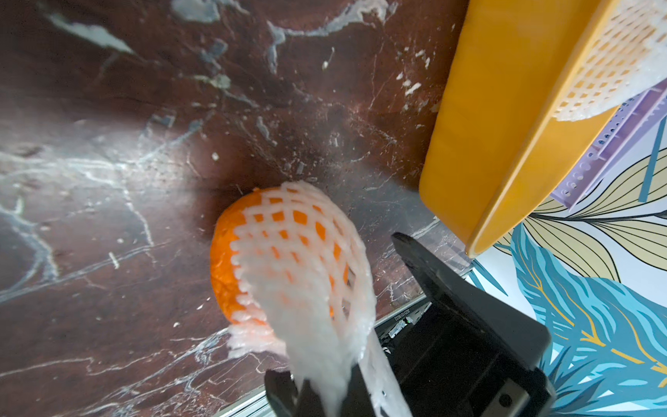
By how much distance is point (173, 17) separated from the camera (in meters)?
0.076

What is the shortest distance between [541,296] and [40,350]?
74.9 centimetres

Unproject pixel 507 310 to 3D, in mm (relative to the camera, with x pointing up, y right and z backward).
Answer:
(-45, 81, -122)

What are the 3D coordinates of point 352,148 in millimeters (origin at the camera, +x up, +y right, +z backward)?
(33, 12, -154)

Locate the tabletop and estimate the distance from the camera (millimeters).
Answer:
(83, 176), 85 millimeters

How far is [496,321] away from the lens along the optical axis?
119 mm

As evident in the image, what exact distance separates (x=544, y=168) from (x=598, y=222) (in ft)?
1.291

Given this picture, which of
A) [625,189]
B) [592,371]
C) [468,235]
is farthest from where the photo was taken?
[592,371]

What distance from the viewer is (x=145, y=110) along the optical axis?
0.280ft

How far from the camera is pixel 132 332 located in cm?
13.5

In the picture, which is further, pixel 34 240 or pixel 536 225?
pixel 536 225

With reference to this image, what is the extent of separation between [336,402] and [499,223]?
0.736 ft

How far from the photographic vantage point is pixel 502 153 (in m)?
0.139

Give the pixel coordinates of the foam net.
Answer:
(295, 256)

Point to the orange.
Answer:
(225, 264)

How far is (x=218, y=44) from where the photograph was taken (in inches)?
3.41

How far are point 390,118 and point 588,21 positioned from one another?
0.287 ft

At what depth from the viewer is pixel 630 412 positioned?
481 millimetres

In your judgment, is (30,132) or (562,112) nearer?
(30,132)

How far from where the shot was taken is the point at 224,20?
84mm
